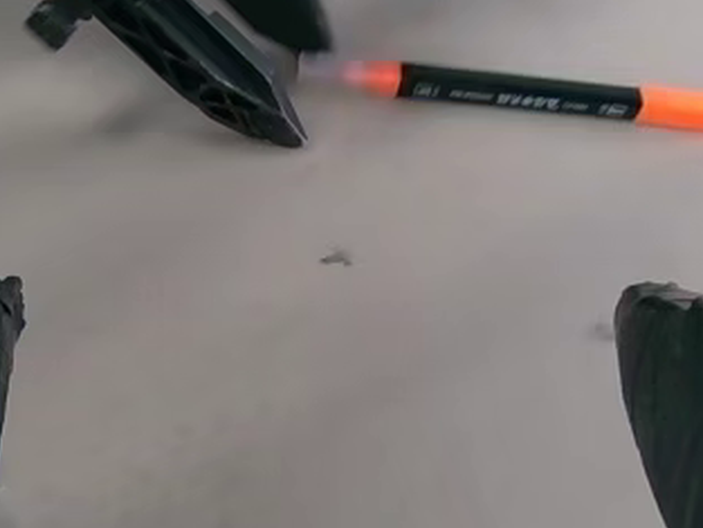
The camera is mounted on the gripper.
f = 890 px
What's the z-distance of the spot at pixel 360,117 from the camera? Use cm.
26.6 centimetres.
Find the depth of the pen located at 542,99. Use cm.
27.8 centimetres.
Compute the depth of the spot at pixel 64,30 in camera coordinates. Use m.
0.223 metres.
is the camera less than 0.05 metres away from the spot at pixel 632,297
Nope.
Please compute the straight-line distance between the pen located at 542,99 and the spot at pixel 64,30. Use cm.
14.5 centimetres.
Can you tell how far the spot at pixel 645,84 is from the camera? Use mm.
297 millimetres.
